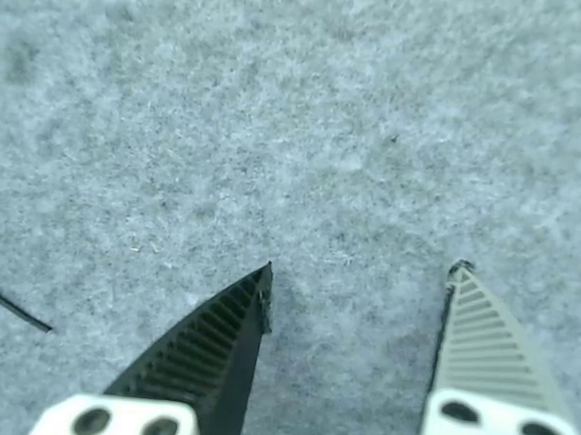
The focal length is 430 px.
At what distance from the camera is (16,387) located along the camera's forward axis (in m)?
0.151

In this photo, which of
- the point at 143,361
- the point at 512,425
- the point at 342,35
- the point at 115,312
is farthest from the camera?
the point at 115,312

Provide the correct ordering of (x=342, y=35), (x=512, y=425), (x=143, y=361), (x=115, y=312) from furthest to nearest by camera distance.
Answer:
1. (x=115, y=312)
2. (x=342, y=35)
3. (x=143, y=361)
4. (x=512, y=425)

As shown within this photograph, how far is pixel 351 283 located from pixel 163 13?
0.301 feet

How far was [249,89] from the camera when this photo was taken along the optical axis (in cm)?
11.8

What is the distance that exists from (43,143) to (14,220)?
0.028 metres

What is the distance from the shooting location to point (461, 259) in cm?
12.2

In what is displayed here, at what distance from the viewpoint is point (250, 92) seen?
0.118 metres

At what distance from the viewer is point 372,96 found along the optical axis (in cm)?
11.5

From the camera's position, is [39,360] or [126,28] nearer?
[126,28]

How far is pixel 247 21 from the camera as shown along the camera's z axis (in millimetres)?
113

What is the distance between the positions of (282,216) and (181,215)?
0.101 feet

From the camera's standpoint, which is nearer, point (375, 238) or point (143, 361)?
point (143, 361)

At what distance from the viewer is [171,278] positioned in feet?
0.439

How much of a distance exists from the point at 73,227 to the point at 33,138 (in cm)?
2.9

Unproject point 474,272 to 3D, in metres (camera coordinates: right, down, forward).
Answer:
(0.052, 0.016, 0.123)

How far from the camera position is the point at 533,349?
0.089 m

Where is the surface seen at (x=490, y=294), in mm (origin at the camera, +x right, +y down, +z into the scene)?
(49, 19, 107)

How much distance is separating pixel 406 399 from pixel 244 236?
0.235 ft

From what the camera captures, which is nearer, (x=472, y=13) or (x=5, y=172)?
(x=472, y=13)

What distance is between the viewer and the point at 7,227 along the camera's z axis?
0.136m

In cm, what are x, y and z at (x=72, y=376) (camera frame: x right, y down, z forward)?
(-7.4, 5.4, 14.7)

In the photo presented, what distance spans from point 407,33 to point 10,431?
188 millimetres
